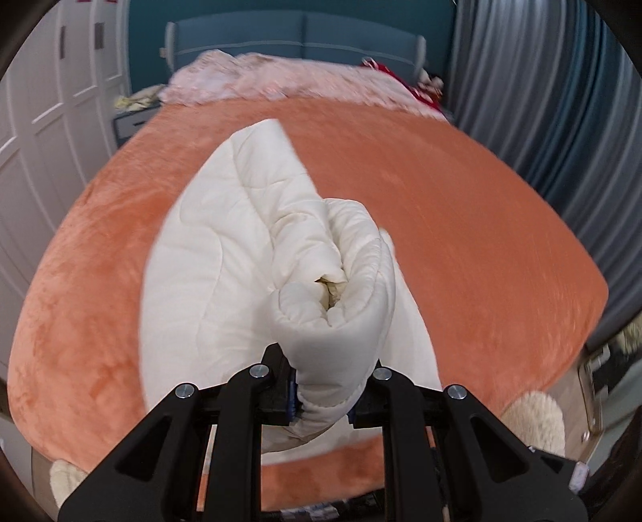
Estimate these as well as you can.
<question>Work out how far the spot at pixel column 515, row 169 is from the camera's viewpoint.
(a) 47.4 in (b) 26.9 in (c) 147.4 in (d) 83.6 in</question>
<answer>(a) 47.4 in</answer>
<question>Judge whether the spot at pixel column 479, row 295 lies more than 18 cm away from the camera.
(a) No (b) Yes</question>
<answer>(b) Yes</answer>
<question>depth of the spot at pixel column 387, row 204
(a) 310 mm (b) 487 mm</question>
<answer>(b) 487 mm</answer>
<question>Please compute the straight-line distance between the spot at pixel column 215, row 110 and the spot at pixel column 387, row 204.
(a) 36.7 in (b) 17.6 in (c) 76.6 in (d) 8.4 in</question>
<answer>(a) 36.7 in</answer>
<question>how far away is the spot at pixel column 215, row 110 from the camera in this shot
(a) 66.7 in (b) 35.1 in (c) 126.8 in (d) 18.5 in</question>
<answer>(b) 35.1 in</answer>
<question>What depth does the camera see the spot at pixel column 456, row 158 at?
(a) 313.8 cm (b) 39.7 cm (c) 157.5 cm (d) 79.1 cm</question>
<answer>(d) 79.1 cm</answer>
